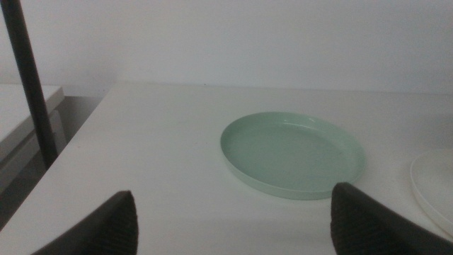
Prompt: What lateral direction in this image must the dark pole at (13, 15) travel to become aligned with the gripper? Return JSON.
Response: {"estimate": "right"}

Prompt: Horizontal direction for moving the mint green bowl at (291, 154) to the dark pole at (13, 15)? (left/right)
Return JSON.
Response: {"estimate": "left"}

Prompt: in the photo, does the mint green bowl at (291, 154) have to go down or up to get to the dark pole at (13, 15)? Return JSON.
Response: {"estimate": "up"}

